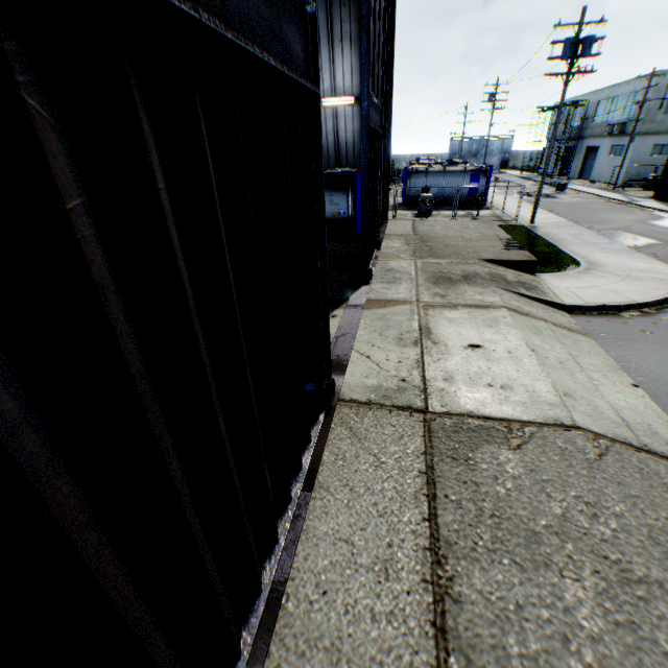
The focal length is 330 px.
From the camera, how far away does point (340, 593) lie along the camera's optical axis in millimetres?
3252

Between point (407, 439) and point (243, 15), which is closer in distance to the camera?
point (243, 15)

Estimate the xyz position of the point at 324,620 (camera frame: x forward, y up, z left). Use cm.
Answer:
(307, -263, 9)

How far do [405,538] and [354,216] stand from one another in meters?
15.0

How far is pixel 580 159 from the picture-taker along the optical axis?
44.4 m

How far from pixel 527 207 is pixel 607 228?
293 inches

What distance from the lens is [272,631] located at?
9.82 feet

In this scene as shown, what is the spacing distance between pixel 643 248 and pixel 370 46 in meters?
16.2

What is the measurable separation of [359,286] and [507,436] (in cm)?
653

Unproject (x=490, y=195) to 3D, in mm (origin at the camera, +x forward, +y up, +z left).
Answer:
(33125, 13716, -15476)

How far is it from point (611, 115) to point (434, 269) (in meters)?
45.1

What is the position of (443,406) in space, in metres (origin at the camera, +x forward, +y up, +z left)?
(5.56, -1.21, -1.82)

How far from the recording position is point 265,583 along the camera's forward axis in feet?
10.7

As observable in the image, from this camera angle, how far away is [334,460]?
4648mm

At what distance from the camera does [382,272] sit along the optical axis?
38.4ft

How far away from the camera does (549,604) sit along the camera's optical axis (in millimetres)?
3121

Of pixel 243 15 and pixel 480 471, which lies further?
pixel 480 471

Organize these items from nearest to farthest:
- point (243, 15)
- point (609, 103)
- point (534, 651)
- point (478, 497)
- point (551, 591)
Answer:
point (243, 15)
point (534, 651)
point (551, 591)
point (478, 497)
point (609, 103)

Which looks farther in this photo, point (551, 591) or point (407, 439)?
point (407, 439)

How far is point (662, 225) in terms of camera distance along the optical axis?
20.0 meters

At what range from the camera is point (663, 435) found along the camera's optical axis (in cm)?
555

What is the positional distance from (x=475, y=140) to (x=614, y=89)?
29.5 metres

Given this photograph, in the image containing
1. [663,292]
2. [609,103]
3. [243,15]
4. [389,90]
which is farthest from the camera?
[609,103]
